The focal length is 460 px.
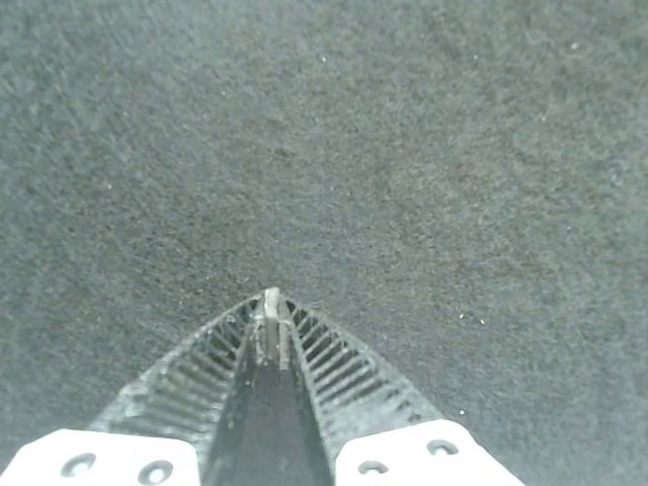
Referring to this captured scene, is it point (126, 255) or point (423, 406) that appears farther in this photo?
point (126, 255)

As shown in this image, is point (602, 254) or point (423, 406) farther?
point (602, 254)

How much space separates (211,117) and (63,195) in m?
0.049

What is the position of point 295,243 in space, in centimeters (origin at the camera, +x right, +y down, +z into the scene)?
(-0.9, 0.1, 13.5)

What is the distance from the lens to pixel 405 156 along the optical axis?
13.4 centimetres

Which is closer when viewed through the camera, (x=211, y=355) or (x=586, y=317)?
(x=211, y=355)

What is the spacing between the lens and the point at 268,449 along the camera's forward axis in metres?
0.135

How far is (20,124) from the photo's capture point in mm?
135

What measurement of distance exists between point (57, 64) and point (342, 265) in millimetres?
103

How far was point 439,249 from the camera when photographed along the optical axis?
13.5 cm

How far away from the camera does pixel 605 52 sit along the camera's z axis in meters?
0.133

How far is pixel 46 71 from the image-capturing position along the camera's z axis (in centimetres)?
13.5

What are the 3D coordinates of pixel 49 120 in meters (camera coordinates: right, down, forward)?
(-0.081, -0.035, 0.135)

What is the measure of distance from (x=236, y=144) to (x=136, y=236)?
0.132ft

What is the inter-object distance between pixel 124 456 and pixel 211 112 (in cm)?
9.5

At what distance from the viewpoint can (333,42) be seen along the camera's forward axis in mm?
134

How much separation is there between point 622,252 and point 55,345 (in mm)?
169

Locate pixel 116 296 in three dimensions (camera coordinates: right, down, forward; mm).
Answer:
(-61, 16, 136)

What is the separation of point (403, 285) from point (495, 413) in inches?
1.83

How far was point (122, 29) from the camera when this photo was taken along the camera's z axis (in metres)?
0.134

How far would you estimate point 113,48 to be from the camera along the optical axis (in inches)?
5.28
